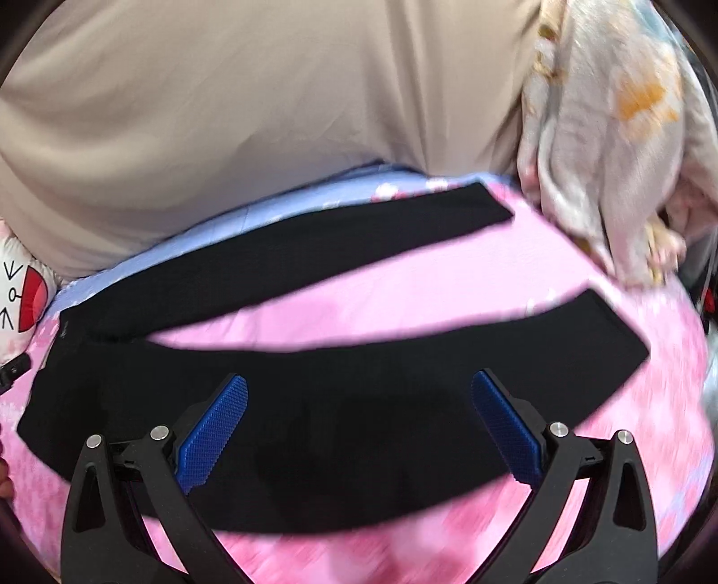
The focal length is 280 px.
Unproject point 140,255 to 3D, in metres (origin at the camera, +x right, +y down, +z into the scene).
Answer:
(-0.485, -0.083, 0.474)

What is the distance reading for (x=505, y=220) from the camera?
355mm

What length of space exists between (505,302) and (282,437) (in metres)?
0.25

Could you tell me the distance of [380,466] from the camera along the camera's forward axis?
161mm

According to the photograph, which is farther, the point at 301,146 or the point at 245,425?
the point at 301,146

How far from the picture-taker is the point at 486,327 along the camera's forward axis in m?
0.22

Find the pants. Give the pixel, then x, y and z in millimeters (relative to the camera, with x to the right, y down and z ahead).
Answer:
(359,404), at (2, 84, 194)

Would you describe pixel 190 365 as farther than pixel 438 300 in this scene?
No

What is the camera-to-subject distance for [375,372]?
211 mm

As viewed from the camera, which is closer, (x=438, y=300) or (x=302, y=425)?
(x=302, y=425)

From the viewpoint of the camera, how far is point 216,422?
81 mm

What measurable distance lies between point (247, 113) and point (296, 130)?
82mm

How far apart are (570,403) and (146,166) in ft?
1.90

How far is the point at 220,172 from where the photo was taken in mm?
362

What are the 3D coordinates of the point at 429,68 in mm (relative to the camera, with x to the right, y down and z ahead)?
(110, -338, 303)

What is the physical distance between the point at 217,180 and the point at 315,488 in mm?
427

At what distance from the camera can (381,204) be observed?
1.324ft

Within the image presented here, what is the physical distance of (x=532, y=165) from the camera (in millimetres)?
361

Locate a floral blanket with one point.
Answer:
[619, 148]
